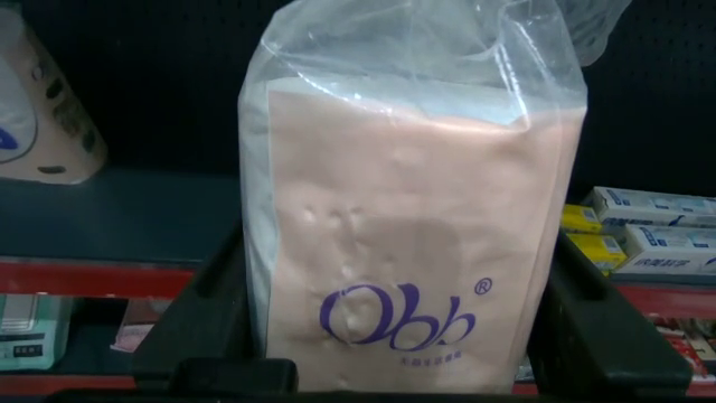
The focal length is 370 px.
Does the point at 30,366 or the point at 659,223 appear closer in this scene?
the point at 659,223

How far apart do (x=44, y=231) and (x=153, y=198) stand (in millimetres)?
113

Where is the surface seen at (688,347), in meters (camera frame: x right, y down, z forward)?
(0.718, 0.319, 0.792)

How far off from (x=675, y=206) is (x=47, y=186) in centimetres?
77.3

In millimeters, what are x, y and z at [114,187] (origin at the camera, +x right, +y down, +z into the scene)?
(-298, -16, 452)

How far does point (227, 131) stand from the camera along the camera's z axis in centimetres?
46.0

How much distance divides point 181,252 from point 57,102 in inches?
8.05

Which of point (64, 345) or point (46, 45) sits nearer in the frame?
point (46, 45)

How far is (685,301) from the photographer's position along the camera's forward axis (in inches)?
17.38

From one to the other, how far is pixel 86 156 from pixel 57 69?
0.102m

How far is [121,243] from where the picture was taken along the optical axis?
0.409m

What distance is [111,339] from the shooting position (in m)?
0.708

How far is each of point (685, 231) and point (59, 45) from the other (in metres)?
0.734

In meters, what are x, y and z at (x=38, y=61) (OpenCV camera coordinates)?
(-0.312, -0.137, 0.360)

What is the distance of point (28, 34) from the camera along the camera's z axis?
34.8 cm

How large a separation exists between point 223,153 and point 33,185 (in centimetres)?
22.3

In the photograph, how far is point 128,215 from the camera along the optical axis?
431mm

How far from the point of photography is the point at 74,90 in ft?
1.368

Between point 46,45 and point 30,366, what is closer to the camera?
point 46,45

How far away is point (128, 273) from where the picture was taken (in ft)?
1.314

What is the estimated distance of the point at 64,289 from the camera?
0.403m
